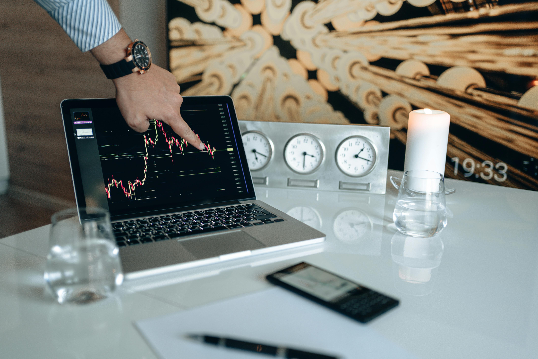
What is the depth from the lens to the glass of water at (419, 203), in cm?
83.0
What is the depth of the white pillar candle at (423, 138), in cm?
107.4
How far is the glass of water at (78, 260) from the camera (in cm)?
55.2
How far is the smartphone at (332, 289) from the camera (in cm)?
58.3
